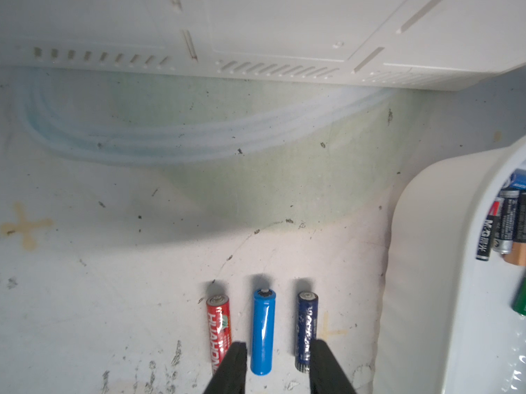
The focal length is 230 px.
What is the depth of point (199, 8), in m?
0.073
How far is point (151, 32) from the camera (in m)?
0.084
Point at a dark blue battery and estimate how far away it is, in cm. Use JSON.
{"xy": [307, 319], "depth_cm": 14.7}
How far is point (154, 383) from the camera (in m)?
0.148
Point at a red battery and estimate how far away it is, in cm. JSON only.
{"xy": [218, 302], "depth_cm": 13.8}
